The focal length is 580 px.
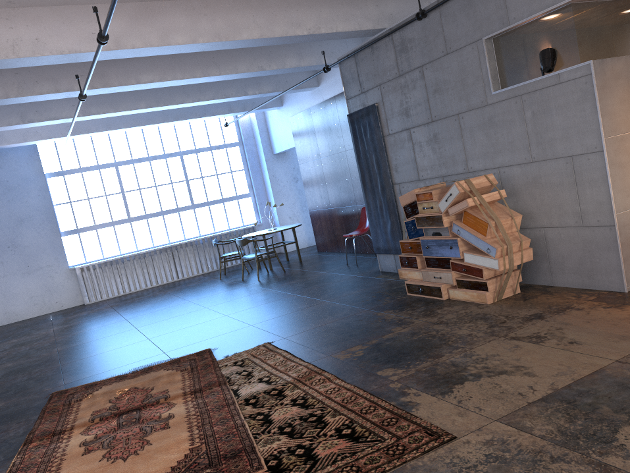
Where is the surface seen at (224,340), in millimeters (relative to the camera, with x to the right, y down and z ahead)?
(-1070, 1226, 6913)

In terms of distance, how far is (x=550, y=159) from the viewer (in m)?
5.76

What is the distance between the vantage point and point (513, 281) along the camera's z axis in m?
6.04

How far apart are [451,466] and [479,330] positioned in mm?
2313

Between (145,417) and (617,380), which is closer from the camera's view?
(617,380)

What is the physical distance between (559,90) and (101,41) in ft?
14.0

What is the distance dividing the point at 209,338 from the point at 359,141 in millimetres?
3737

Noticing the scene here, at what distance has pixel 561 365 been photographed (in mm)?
3980

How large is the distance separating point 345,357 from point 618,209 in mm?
2856

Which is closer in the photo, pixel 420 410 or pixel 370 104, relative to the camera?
pixel 420 410

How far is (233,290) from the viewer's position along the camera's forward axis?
10534mm

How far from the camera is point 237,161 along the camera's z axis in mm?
14972

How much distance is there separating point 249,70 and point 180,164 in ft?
18.8

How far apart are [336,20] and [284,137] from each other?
250 inches

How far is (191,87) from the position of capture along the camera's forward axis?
35.4 ft

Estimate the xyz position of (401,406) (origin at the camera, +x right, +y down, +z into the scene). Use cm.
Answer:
(59, 115, 389)

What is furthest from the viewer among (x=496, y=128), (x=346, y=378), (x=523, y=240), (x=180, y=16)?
(x=180, y=16)

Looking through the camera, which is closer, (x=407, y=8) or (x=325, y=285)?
(x=407, y=8)

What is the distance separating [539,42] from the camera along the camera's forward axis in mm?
5707

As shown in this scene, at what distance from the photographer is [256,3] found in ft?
23.9

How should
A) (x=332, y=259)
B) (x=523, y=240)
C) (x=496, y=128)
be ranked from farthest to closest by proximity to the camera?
(x=332, y=259) → (x=496, y=128) → (x=523, y=240)

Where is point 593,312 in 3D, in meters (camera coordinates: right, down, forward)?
(2.41, 0.66, 4.95)

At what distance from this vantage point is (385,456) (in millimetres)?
3242
